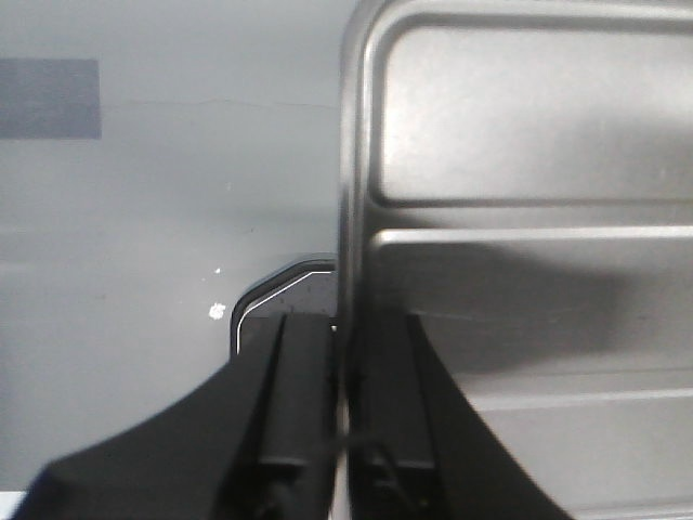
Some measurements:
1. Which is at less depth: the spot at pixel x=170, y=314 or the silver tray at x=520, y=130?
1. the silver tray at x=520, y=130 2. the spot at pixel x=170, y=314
1. the silver tray at x=520, y=130
